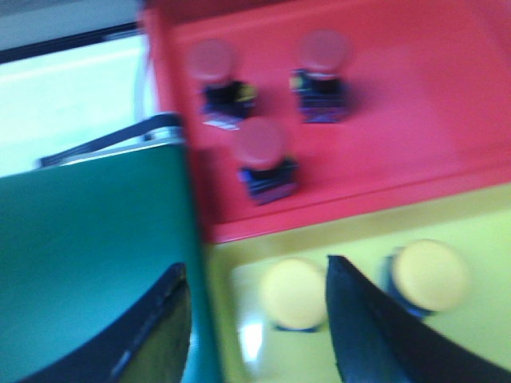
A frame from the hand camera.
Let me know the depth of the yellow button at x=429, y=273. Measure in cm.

21.5 cm

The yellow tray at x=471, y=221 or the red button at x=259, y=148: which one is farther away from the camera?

the yellow tray

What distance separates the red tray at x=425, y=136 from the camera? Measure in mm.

328 mm

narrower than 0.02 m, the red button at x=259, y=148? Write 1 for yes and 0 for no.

0

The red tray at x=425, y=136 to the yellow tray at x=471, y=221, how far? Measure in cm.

7.7 cm

